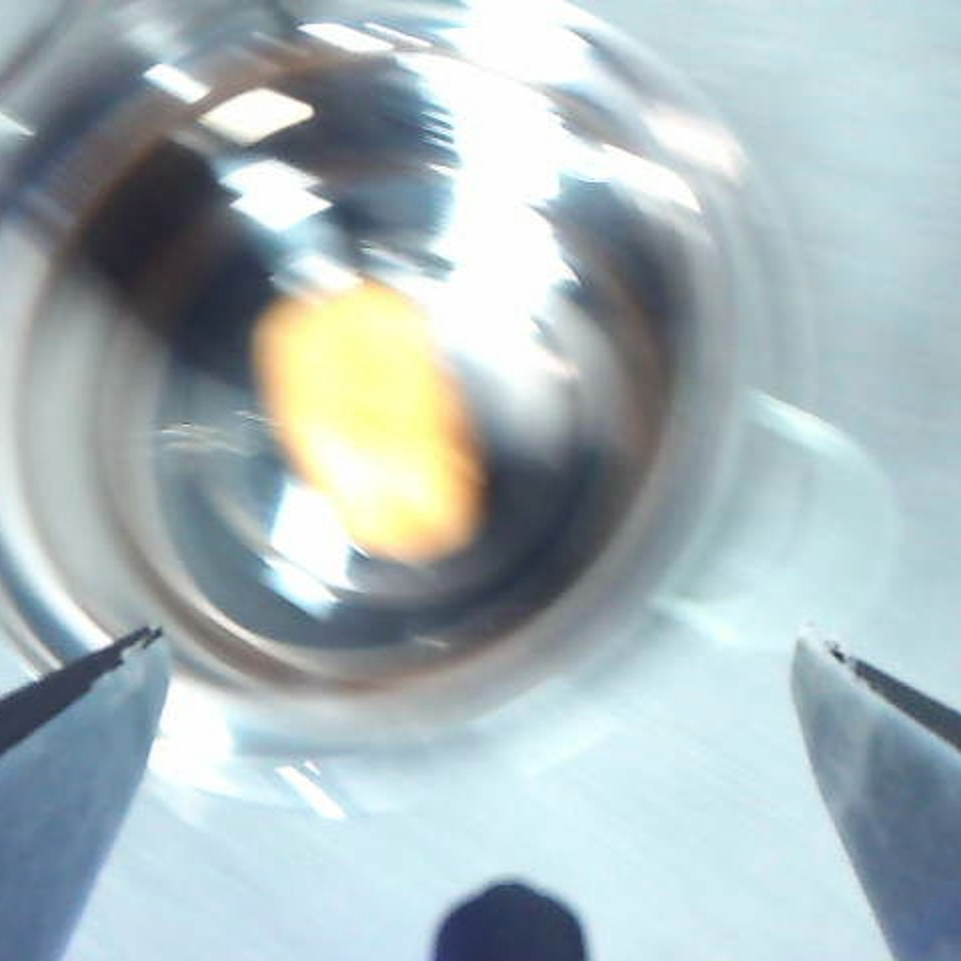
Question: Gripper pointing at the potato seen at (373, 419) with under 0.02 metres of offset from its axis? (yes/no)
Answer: no

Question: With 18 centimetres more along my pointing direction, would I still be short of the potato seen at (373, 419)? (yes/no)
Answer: no

